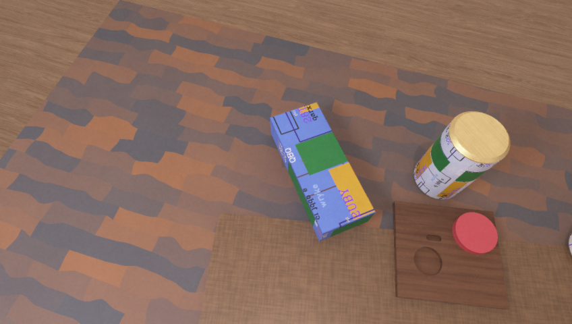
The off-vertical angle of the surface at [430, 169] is 0°.
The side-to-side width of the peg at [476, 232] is 2.0 inches.
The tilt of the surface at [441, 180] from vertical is 0°.
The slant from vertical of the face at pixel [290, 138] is 90°.
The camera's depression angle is 64°.
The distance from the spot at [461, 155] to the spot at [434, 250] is 5.2 inches.
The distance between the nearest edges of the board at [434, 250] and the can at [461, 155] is 0.5 inches.
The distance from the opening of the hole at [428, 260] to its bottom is 0.2 inches.
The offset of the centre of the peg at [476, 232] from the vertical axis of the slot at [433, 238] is 2.0 inches.
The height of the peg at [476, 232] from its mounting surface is 0.4 inches.
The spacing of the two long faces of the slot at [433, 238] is 0.3 inches.
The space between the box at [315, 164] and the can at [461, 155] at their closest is 3.4 inches.
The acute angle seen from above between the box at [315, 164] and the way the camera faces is 24°.
